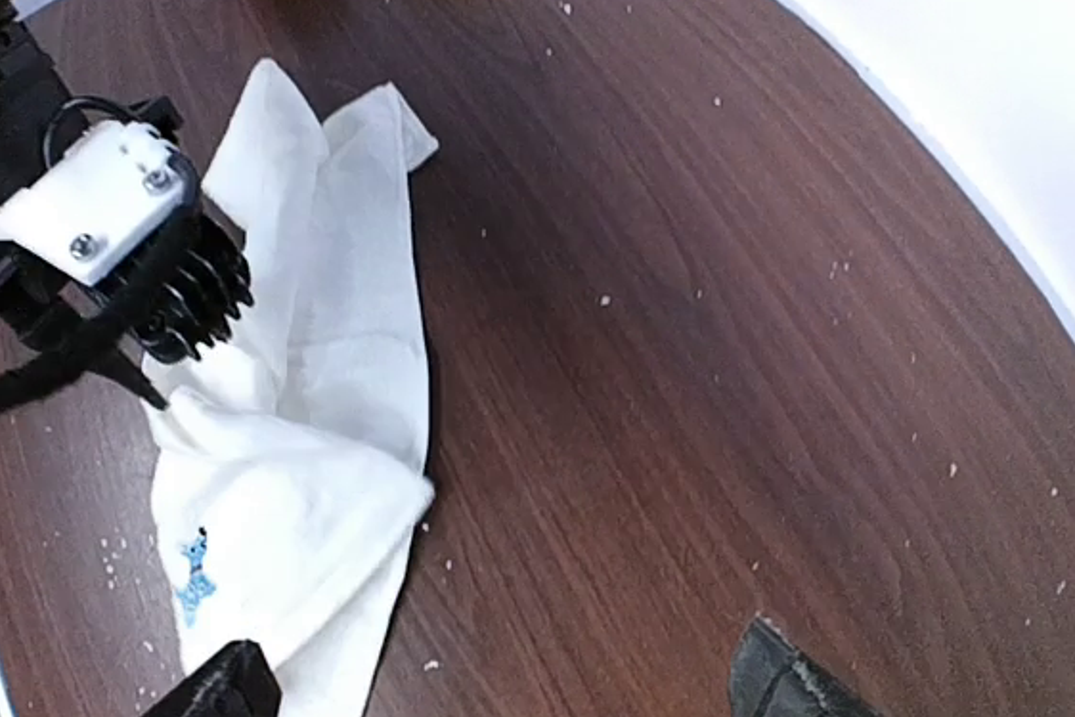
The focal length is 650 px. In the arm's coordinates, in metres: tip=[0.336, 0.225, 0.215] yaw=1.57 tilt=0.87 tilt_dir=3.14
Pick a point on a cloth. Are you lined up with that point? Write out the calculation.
Cloth: pixel (291, 492)
Spot straight below the gripper: (507, 648)
Error right in the picture ~ -0.099 m
Error up in the picture ~ 0.071 m
Picture right, in the arm's axes = (cos(yaw), sin(yaw)) = (cos(1.57), sin(1.57)) = (0.001, 1.000)
Picture up, in the arm's axes = (-sin(yaw), cos(yaw)) = (-1.000, 0.001)
Move = error right * picture right + error up * picture up = -0.099 * (0.001, 1.000) + 0.071 * (-1.000, 0.001) = (-0.071, -0.099) m
New position = tip + move = (0.336, 0.225) + (-0.071, -0.099) = (0.265, 0.126) m
Distance to move = sqrt((-0.071)**2 + (-0.099)**2) = 0.122 m
Lined up (within 0.02 m)? 0.122 >= 0.02, so no
